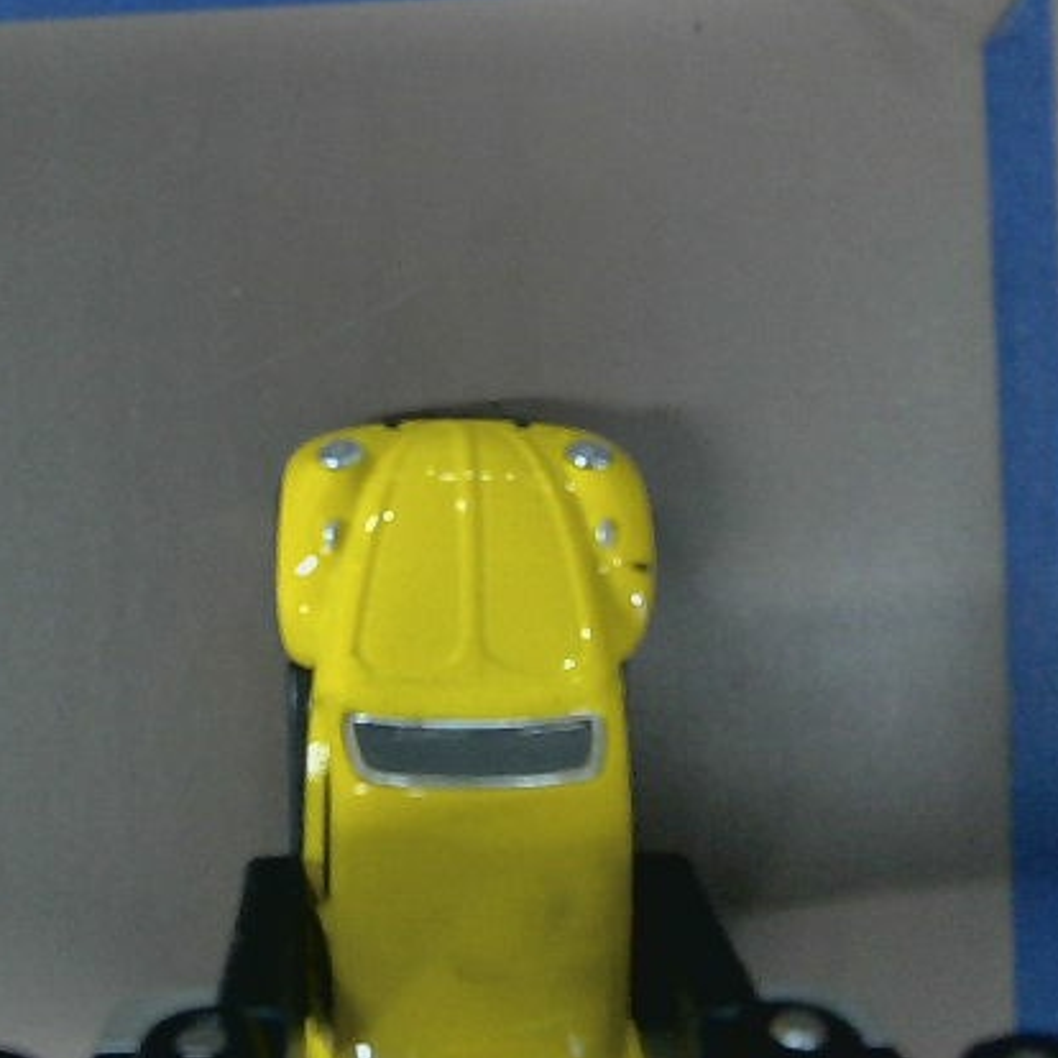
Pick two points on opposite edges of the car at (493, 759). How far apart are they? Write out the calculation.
Physical size ≈ 3.7 cm
Edge pixels: (305, 759), (629, 759)
Size in pixels = 629 - 305 = 324 px
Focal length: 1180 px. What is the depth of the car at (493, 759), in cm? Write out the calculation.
Depth = focal length × physical size / size in pixels = 1180 × 3.7 / 324 = 13.5 cm
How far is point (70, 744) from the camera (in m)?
0.17
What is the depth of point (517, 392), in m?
0.17
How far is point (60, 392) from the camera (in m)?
0.17
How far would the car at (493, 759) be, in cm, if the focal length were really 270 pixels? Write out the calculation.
Depth = focal length × physical size / size in pixels = 270 × 3.7 / 324 = 3.1 cm
